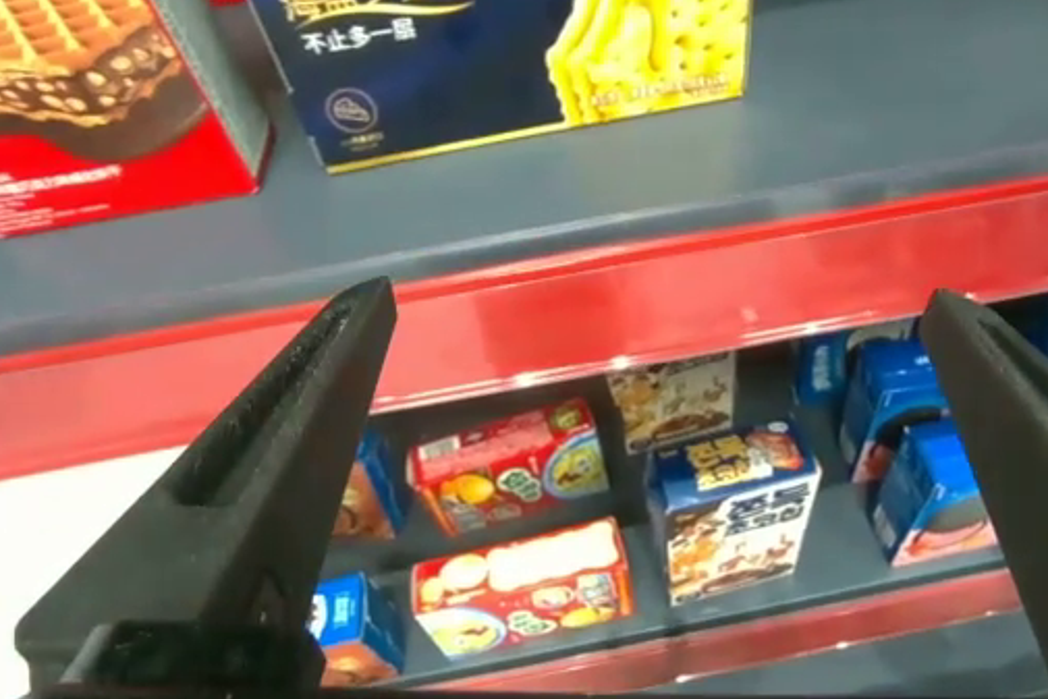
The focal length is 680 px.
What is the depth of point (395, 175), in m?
0.249
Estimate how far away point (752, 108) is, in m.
0.260
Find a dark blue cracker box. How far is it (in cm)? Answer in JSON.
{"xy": [501, 48], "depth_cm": 22.9}
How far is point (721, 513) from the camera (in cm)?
43.4
